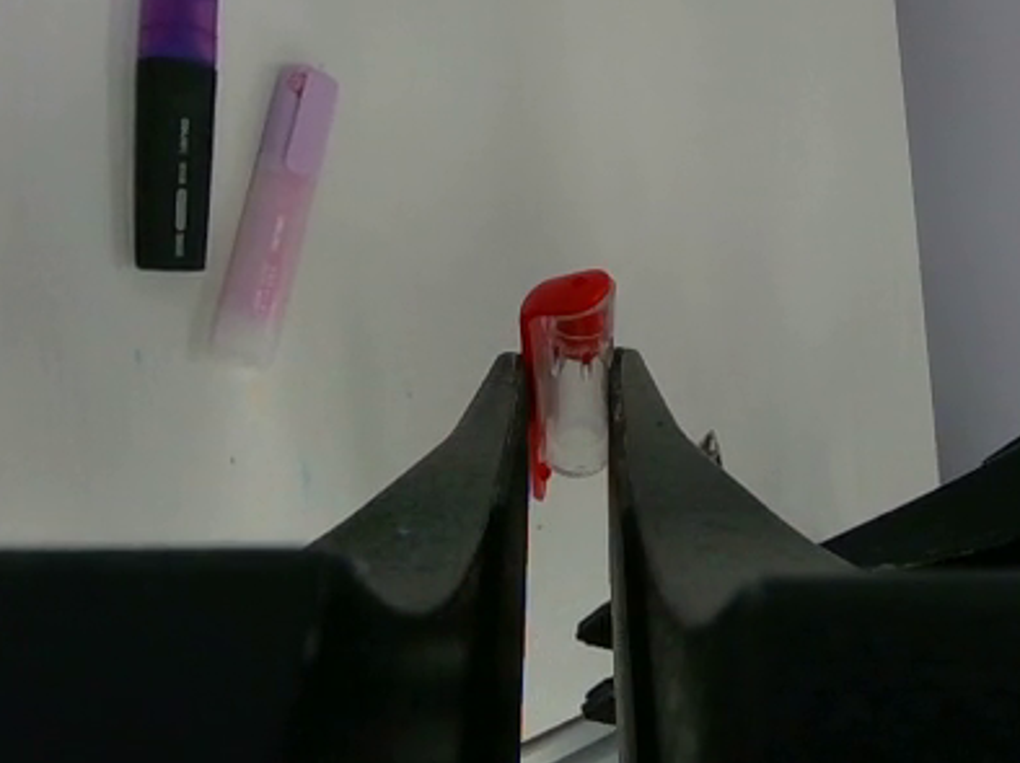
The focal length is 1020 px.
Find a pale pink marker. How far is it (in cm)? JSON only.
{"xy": [273, 208], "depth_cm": 37.4}
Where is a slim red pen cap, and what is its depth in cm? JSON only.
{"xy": [568, 355], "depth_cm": 13.8}
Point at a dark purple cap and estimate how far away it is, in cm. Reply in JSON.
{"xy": [179, 16], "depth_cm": 35.2}
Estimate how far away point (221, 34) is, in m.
0.378
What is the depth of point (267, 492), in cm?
37.4
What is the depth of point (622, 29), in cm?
54.9
